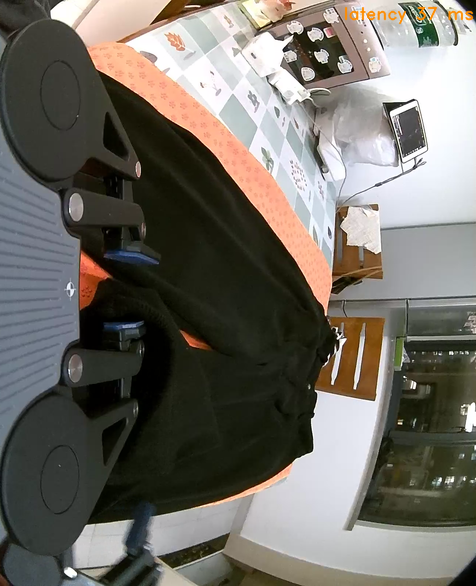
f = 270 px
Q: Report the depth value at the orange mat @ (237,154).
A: About 41.4 centimetres.
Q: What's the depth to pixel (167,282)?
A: About 28.5 centimetres.
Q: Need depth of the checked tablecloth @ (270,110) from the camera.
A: About 56.2 centimetres.
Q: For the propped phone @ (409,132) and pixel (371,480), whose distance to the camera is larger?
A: Pixel (371,480).
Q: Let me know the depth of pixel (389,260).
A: About 137.1 centimetres.
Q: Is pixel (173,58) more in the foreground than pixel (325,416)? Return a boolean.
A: True
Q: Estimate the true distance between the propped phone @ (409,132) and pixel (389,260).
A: About 90.6 centimetres.
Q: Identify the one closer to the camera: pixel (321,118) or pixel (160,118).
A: Pixel (160,118).
